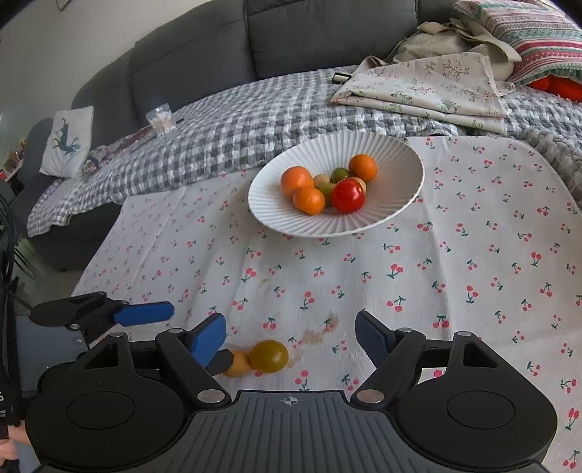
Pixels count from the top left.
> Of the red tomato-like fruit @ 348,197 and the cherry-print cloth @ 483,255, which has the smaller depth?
The cherry-print cloth
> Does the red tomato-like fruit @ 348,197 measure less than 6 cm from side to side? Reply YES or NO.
YES
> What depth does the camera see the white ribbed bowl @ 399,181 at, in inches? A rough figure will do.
Around 11 in
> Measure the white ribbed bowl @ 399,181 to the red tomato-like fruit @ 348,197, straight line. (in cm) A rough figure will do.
Around 7 cm
